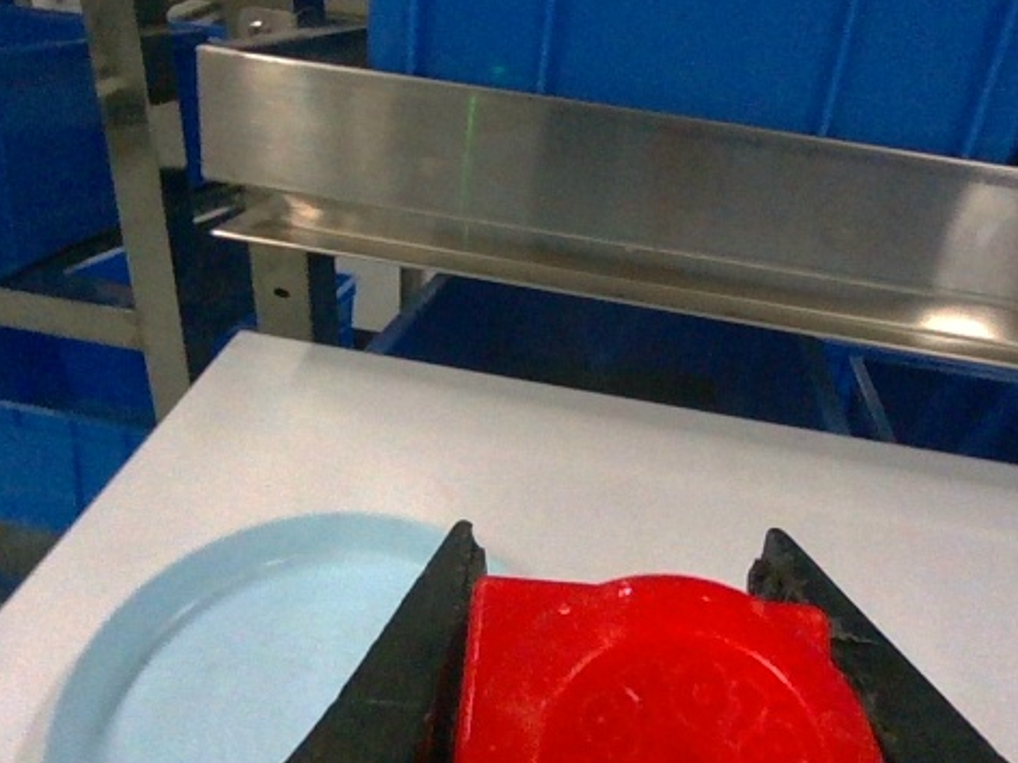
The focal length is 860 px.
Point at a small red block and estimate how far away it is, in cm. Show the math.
Location: (663, 725)
Edge pixels: (460, 715), (865, 715)
Apparent span = 865 - 460 = 405 px
Physical span ≈ 3.1 cm
Distance = focal length · physical span / apparent span = 860 · 3.1 / 405 = 6.6 cm
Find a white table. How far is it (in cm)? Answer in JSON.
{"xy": [695, 470], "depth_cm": 47.2}
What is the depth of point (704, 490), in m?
0.461
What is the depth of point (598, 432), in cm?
49.3
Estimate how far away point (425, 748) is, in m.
0.063
